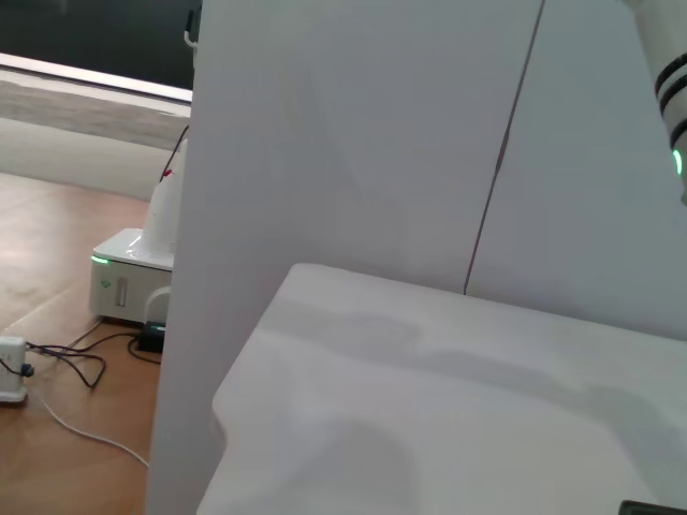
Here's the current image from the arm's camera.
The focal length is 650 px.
**Question:** Where along the depth axis is pixel (110, 145), counting from the camera (centimetres)? Number only.
**Answer:** 513.4

**Question:** At which pixel can you see a white panel, and how far away, in centimetres?
**Answer:** (353, 141), 81.0 cm

